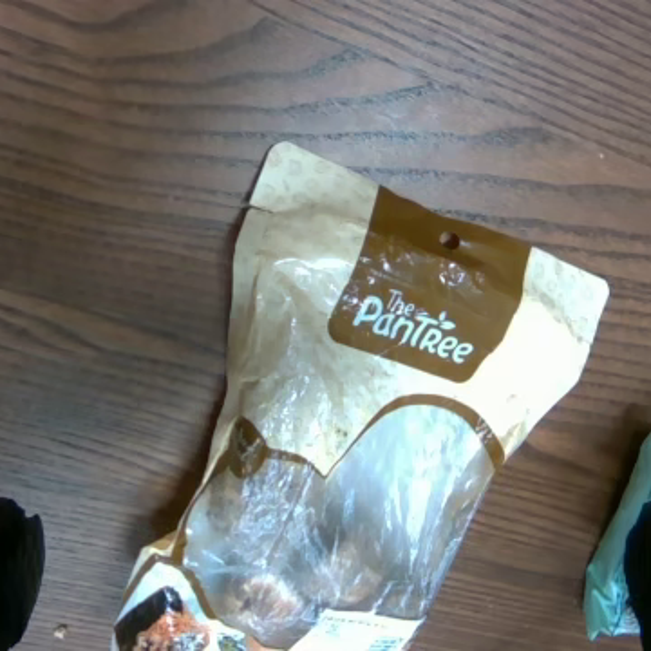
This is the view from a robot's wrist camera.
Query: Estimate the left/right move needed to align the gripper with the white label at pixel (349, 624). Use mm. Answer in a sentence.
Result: The sideways correction needed to align the end effector with the white label at pixel (349, 624) is 16 millimetres to the right.
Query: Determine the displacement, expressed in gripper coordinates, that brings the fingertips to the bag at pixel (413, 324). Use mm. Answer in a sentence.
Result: Move the gripper 38 millimetres to the right, 26 millimetres down and 132 millimetres forward.
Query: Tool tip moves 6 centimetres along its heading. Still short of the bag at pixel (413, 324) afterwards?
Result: yep
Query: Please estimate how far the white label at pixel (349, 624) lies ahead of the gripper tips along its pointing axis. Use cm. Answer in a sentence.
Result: The axial distance from the jaws to the white label at pixel (349, 624) is 9.3 centimetres.
